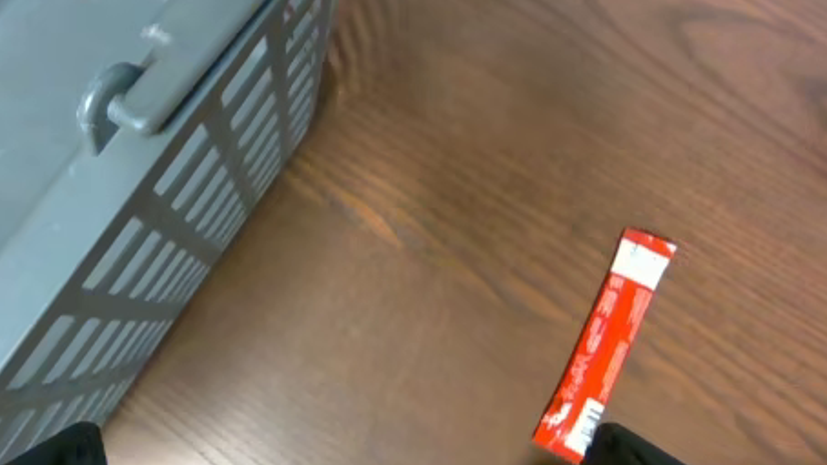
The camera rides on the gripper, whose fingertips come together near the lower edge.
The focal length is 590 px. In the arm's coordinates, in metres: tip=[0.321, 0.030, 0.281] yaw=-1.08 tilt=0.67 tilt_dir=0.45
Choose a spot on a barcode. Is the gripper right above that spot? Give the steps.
Barcode: at (596, 407)
Going straight down, the gripper lands at: (326, 391)
Gap right in the image ≈ 0.174 m
Gap up in the image ≈ -0.009 m
Image right, in the arm's axes = (cos(yaw), sin(yaw)) = (cos(-1.08), sin(-1.08)) = (0.471, -0.882)
Image up, in the arm's axes = (-sin(yaw), cos(yaw)) = (0.882, 0.471)
Move = gap right × image right + gap up × image up = 0.174 × (0.471, -0.882) + (-0.009) × (0.882, 0.471) = (0.074, -0.158) m
New position = tip + move = (0.321, 0.030) + (0.074, -0.158) = (0.395, -0.128) m
Distance to move = √(0.074² + (-0.158)²) = 0.174 m
Lined up (within 0.02 m)? 0.174 ≥ 0.02, so no
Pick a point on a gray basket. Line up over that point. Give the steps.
Gray basket: at (37, 86)
Going straight down, the gripper lands at: (326, 391)
Gap right in the image ≈ -0.192 m
Gap up in the image ≈ 0.194 m
Image right, in the arm's axes = (cos(yaw), sin(yaw)) = (cos(-1.08), sin(-1.08)) = (0.471, -0.882)
Image up, in the arm's axes = (-sin(yaw), cos(yaw)) = (0.882, 0.471)
Move = gap right × image right + gap up × image up = -0.192 × (0.471, -0.882) + 0.194 × (0.882, 0.471) = (0.081, 0.261) m
New position = tip + move = (0.321, 0.030) + (0.081, 0.261) = (0.402, 0.291) m
Distance to move = √(0.081² + 0.261²) = 0.273 m
Already lined up (within 0.02 m)? 0.273 ≥ 0.02, so no
